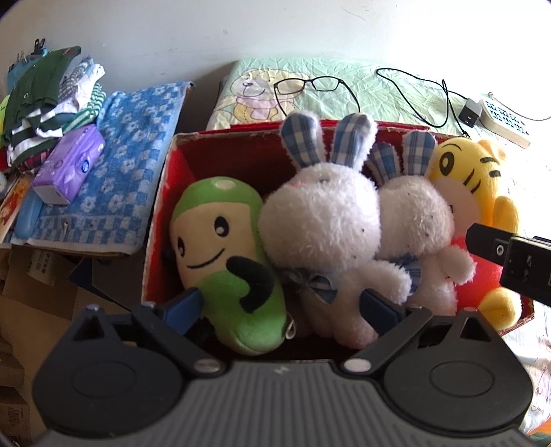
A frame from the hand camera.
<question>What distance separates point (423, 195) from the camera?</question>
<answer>5.8 in</answer>
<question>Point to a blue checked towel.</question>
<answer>(131, 158)</answer>
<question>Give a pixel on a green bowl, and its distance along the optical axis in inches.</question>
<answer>I don't see a green bowl.</answer>
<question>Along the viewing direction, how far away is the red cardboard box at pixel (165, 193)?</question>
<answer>7.0 in</answer>
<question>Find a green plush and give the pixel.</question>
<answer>(220, 248)</answer>
